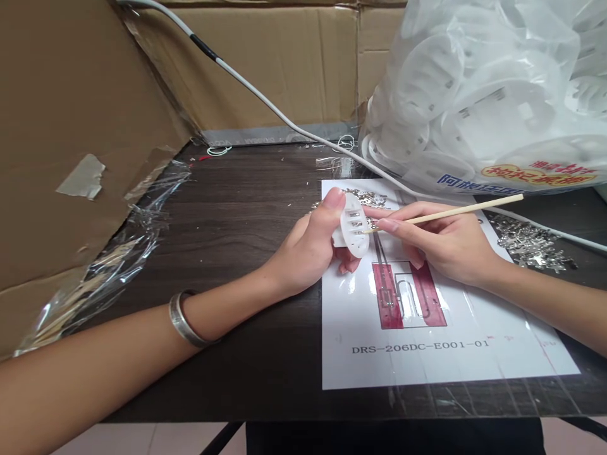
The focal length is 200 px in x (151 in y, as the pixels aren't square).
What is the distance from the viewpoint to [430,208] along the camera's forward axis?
15.0cm

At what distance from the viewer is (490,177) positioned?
0.529 ft

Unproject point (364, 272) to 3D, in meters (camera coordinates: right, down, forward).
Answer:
(0.064, 0.063, 0.200)

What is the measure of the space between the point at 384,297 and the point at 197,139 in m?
0.418

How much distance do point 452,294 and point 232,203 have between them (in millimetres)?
298

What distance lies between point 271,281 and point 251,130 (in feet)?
1.066

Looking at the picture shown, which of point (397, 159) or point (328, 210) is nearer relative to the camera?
point (328, 210)

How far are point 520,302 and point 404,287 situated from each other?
0.306 feet

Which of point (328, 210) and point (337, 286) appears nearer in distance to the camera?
point (328, 210)

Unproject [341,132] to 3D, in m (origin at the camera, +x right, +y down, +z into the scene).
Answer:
(0.064, -0.212, 0.326)

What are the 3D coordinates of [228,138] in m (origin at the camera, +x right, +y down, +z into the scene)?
(-0.118, -0.193, 0.355)

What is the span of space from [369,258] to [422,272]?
0.058 meters

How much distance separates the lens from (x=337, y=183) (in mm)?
284

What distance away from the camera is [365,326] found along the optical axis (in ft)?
0.568

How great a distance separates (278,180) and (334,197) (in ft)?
0.667

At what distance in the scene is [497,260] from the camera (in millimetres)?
136

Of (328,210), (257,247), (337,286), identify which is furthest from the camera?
(257,247)

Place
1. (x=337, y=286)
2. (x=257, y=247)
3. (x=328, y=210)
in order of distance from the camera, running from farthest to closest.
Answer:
(x=257, y=247) → (x=337, y=286) → (x=328, y=210)

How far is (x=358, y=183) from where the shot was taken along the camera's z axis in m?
0.278

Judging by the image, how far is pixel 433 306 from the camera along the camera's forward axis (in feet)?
0.559

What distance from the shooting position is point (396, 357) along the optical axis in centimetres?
15.6

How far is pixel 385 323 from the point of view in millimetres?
171
